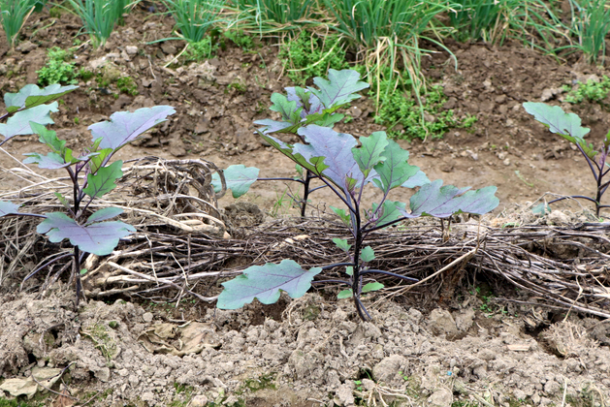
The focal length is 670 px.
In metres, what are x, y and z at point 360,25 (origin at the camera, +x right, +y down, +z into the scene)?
(0.24, -0.79, 2.99)

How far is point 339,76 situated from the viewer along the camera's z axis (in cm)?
172

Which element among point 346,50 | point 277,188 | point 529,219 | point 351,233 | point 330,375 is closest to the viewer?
point 330,375

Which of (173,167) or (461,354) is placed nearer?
(461,354)

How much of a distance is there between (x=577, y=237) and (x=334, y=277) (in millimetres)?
672

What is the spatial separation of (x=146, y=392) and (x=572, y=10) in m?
2.82

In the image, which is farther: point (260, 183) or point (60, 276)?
point (260, 183)

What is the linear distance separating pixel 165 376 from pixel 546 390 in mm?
772

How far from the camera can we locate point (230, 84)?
2.93 metres

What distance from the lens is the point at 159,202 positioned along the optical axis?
5.85ft

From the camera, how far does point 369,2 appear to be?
113 inches

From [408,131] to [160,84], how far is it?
110 centimetres

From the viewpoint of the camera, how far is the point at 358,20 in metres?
2.99

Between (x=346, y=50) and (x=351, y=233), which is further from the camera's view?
(x=346, y=50)

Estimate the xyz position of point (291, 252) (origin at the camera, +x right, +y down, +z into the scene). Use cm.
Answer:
(-3, 12, 166)

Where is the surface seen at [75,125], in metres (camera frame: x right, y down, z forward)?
(-0.97, -0.33, 2.75)

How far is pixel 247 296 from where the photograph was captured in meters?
1.30

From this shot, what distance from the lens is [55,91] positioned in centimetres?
153

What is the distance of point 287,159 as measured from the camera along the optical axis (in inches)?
110

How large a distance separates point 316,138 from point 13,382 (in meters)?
0.80

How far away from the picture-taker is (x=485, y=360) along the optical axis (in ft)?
4.81

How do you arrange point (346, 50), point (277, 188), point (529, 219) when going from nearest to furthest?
point (529, 219) → point (277, 188) → point (346, 50)

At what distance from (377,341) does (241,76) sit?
5.77 ft
